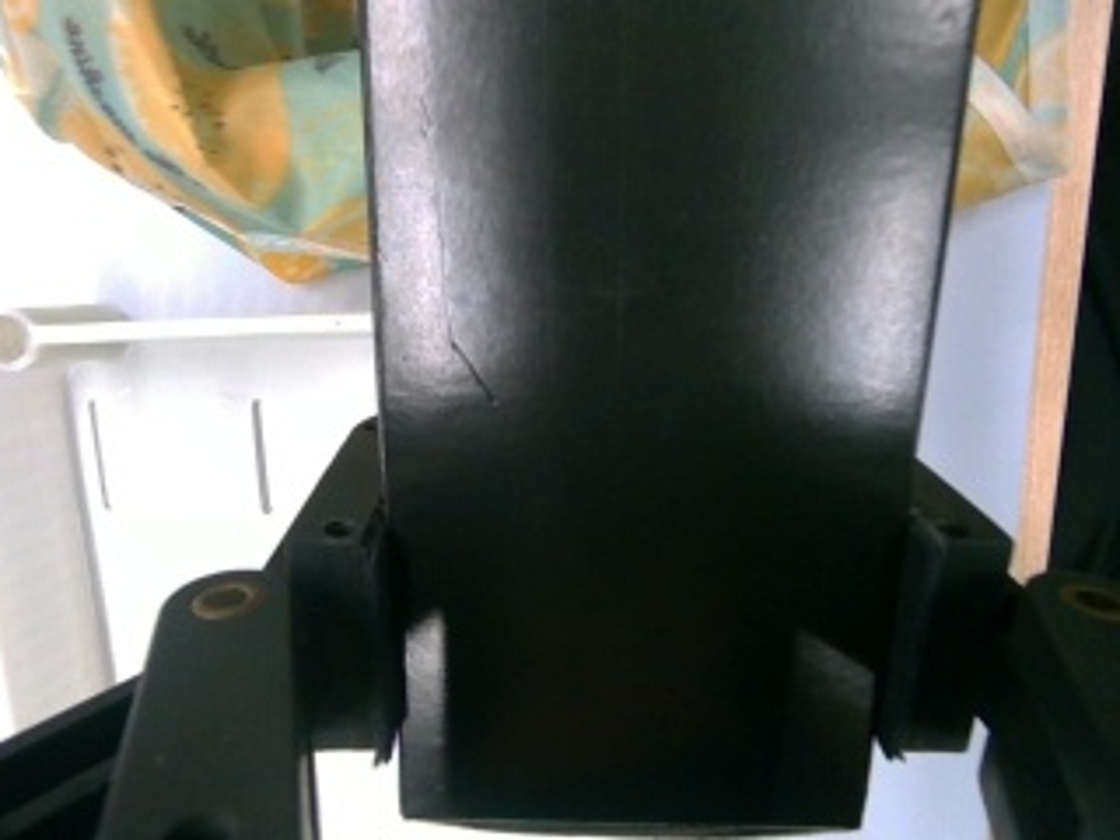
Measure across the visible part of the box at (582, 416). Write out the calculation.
Actual size ≈ 5.2 cm
Opposite edges: (383, 416), (918, 416)
Size in the image = 918 - 383 = 535 px
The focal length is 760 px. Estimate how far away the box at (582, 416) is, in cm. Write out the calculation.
Distance from the camera = focal length · actual size / size in the image = 760 · 5.2 / 535 = 7.4 cm
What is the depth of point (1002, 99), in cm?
15.3
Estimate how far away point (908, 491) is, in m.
0.075
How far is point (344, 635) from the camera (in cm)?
7.4
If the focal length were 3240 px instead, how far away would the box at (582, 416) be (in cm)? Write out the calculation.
Distance from the camera = focal length · actual size / size in the image = 3240 · 5.2 / 535 = 31.5 cm
